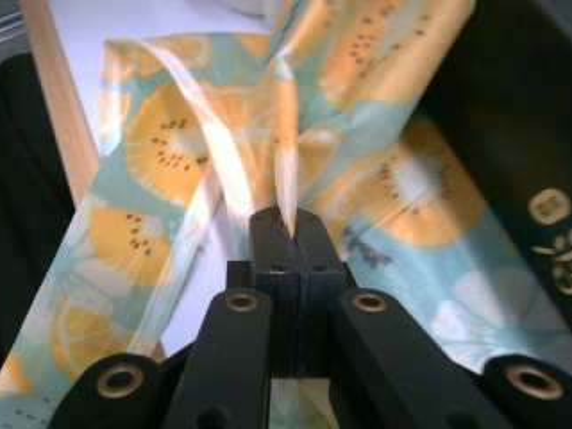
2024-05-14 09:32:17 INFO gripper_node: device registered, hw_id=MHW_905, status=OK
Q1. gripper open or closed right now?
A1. Closed, pinching the material

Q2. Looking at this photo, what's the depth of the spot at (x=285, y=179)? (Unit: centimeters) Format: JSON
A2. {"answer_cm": 9.5}

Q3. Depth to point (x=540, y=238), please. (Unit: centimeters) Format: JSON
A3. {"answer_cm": 11.2}

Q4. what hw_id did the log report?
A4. The log reports hw_id MHW_905.

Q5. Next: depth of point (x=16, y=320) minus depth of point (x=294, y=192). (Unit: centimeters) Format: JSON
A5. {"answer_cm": 8.8}

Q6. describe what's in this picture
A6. A black two-fingered gripper is pinching a thin, crinkled blue-green sheet or bag printed with orange and yellow fruit slices and pale flowers, with a dark surface bearing gold markings on the right.

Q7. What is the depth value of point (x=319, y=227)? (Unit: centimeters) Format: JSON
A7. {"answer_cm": 9.2}

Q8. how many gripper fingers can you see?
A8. Two

